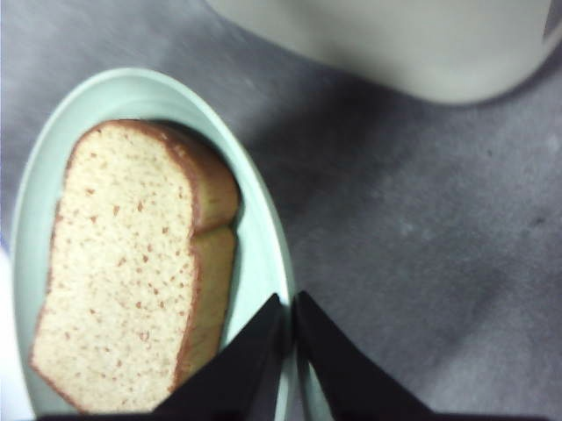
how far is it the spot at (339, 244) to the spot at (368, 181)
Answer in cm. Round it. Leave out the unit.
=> 4
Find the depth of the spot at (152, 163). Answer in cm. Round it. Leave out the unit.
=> 15
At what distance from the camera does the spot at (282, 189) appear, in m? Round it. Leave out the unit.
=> 0.27
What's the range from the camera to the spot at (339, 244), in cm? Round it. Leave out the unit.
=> 24
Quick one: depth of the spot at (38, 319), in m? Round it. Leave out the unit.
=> 0.18
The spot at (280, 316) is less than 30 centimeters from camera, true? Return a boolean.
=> True
